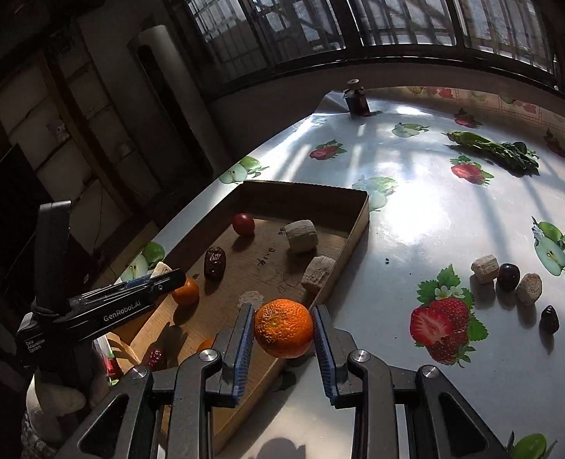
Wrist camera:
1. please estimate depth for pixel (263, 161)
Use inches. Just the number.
18.8
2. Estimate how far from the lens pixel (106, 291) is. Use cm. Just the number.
18.7
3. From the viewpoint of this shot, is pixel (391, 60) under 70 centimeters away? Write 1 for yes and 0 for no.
0
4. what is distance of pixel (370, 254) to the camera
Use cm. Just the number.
23.1
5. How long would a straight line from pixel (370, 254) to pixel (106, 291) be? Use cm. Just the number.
28.0
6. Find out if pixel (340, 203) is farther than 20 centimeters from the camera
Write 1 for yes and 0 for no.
1
